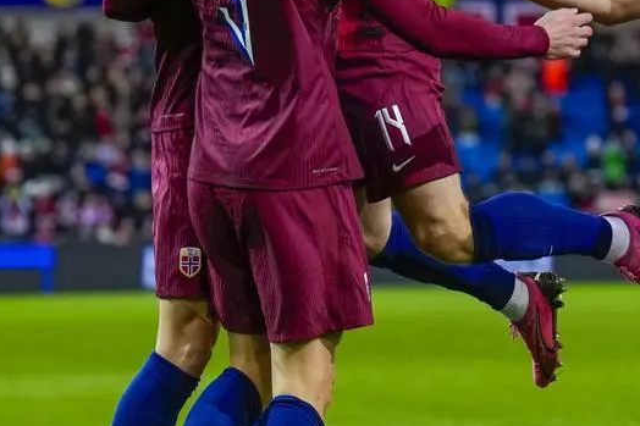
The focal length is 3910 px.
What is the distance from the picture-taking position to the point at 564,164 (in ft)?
204

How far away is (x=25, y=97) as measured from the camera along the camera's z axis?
62976 mm

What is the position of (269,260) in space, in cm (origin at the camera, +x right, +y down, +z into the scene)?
(-14, 13, 1074)

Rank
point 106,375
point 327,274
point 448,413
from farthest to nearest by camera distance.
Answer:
point 106,375, point 448,413, point 327,274

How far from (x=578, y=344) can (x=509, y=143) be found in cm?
2872

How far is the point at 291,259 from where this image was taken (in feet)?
35.0

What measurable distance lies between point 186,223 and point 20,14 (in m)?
52.9

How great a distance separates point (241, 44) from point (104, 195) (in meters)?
48.2

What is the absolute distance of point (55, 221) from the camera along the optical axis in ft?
193

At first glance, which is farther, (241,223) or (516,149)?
(516,149)

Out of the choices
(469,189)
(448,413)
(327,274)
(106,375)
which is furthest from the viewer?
(469,189)

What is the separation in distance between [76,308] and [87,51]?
59.7ft

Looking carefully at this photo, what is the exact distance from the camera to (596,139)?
63.9 meters

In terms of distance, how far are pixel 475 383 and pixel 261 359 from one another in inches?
697

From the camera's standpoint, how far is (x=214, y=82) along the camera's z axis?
1101cm

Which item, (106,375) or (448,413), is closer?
(448,413)

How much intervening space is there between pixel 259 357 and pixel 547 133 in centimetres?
5245

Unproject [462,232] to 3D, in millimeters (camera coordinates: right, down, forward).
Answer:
(453, 62, 12463)

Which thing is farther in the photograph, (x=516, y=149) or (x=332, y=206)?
(x=516, y=149)

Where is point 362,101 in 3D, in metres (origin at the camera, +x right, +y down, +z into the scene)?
(0.13, -0.34, 12.12)

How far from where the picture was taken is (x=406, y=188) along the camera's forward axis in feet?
40.3

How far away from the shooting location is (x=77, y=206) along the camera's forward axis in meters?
58.8

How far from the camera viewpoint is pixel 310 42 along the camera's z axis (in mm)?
10822
